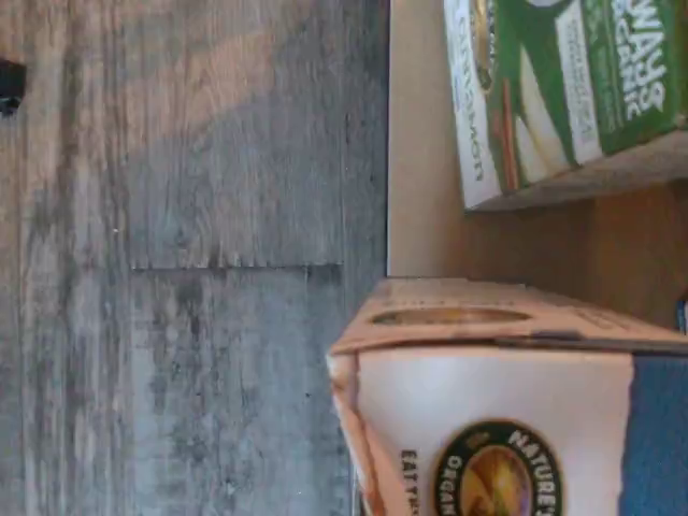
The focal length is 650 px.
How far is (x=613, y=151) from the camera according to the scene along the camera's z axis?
148 mm

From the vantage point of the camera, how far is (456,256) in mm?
323

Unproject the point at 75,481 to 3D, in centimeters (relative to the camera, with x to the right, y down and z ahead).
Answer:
(-17.3, 13.2, 40.8)

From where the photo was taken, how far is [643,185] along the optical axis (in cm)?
22.5

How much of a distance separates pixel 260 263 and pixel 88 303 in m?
0.11

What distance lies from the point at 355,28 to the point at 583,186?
24.2 cm

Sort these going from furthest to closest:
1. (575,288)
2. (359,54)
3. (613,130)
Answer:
(359,54)
(575,288)
(613,130)

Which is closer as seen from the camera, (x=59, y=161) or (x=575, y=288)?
(x=575, y=288)

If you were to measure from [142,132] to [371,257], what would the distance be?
16.2 centimetres

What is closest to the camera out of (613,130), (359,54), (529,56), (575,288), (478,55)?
(613,130)

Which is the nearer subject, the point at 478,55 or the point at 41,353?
the point at 478,55

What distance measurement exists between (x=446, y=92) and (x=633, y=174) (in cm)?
15.8

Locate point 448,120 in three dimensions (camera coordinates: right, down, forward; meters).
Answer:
(0.048, -0.074, 0.323)

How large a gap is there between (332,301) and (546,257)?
5.47 inches

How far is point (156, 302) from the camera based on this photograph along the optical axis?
40.6cm

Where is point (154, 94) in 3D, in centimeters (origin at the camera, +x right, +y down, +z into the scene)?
(-12.4, -10.9, 40.6)

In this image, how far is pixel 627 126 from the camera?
0.453 feet

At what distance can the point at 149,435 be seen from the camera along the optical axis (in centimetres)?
40.6

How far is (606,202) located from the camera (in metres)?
0.32

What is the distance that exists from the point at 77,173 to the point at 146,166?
43 mm

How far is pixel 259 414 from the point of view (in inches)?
15.96

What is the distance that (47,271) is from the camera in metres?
0.41

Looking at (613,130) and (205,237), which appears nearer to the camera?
(613,130)
